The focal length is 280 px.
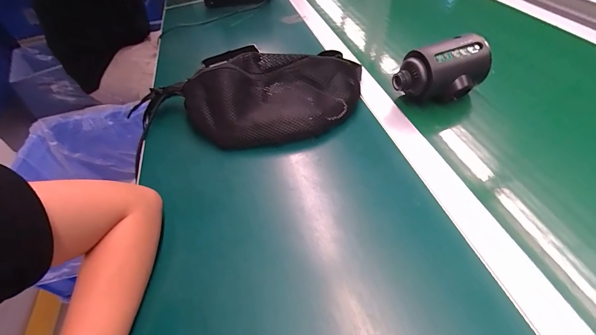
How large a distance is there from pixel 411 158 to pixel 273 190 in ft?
0.89

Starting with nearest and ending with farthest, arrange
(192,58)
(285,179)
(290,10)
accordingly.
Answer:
(285,179)
(290,10)
(192,58)

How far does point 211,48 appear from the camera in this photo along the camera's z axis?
2.475ft

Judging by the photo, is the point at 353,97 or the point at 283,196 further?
the point at 353,97

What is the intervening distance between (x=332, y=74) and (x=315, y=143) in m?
0.10

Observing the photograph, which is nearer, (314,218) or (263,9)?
(314,218)

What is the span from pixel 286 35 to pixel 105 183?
0.57 meters

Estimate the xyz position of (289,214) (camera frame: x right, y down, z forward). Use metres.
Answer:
(-0.010, 0.054, 0.324)

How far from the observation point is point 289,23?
26.27 inches

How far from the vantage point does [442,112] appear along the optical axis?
43.1 centimetres

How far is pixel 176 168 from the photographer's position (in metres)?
0.37

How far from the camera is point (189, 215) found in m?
0.33

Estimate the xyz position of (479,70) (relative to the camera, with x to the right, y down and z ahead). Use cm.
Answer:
(25.5, -13.6, 39.5)

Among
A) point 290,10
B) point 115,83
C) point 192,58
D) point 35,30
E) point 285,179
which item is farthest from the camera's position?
point 35,30

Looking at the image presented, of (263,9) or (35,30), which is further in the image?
(35,30)

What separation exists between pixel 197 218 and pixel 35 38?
242.6 centimetres

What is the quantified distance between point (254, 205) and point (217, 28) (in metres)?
0.57

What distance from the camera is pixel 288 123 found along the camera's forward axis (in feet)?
1.27

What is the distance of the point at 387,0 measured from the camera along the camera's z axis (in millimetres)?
1264

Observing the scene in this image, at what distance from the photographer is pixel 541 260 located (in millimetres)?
270

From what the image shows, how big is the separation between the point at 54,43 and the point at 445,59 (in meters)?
1.16

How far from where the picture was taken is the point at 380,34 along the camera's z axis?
4.546ft

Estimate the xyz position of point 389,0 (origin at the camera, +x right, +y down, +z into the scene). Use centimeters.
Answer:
(41.3, -75.2, 126.4)
